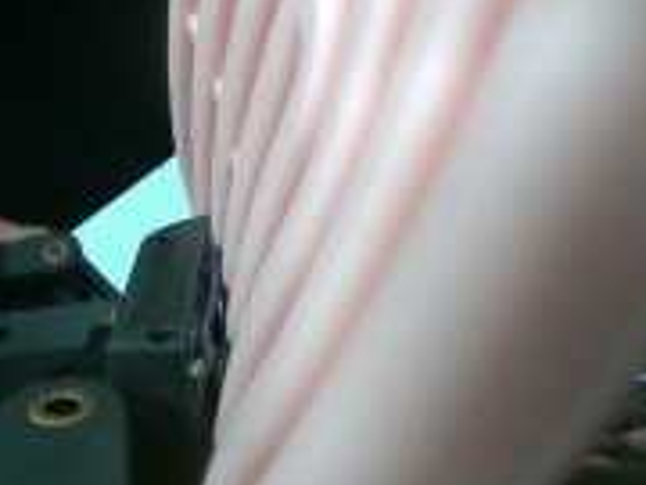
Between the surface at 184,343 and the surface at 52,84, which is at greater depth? surface at 52,84
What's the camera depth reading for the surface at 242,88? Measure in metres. 0.084
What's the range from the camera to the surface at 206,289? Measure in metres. 0.093
